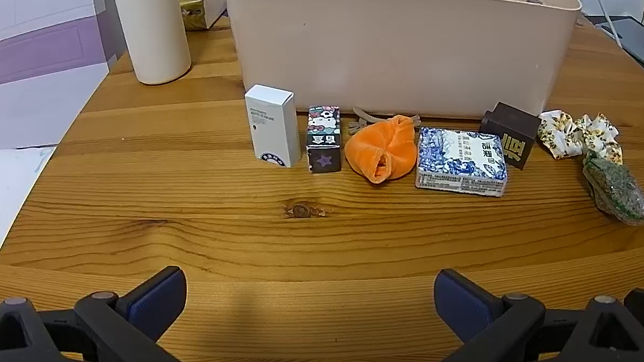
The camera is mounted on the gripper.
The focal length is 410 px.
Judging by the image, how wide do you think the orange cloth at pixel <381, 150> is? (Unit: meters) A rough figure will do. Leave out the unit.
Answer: 0.05
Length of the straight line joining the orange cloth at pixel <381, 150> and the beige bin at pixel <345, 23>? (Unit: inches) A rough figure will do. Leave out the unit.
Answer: 4
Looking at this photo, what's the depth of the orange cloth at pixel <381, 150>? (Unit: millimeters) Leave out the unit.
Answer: 276
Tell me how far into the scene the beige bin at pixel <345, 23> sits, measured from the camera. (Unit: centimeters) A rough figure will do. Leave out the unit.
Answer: 27
